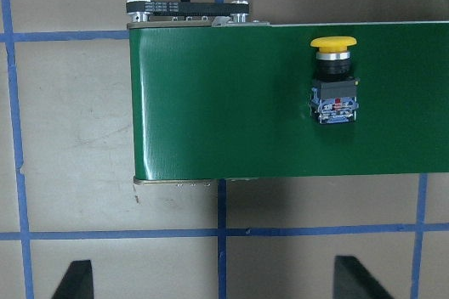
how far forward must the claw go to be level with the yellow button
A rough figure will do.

About 9 inches along the axis.

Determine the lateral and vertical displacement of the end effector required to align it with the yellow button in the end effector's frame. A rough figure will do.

It needs 5 inches to the right and 4 inches up.

